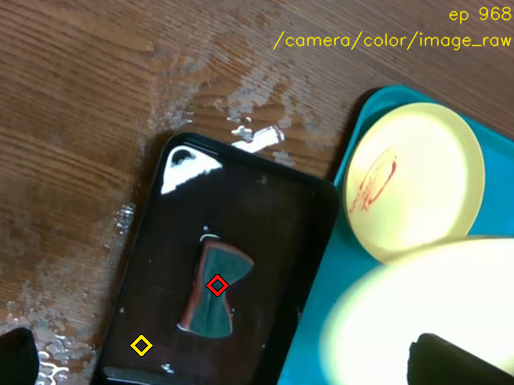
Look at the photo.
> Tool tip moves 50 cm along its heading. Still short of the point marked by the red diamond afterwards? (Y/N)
N
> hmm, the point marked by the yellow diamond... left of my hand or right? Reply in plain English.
I'm going with left.
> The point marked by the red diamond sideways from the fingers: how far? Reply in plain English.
It comes to 0.8 cm to the left.
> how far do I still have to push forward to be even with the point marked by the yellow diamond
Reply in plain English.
22.5 cm along the approach axis.
